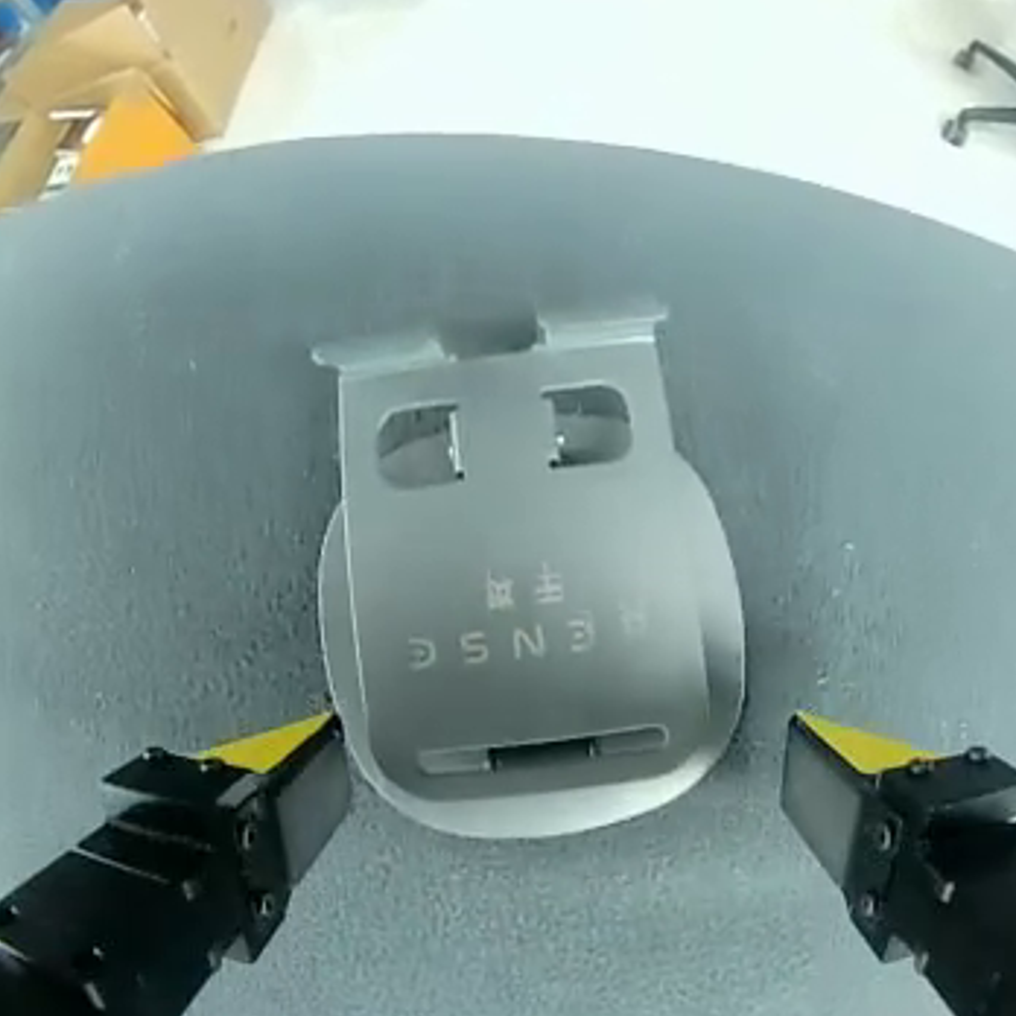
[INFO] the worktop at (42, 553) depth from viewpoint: 5 inches
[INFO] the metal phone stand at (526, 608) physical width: 3 inches
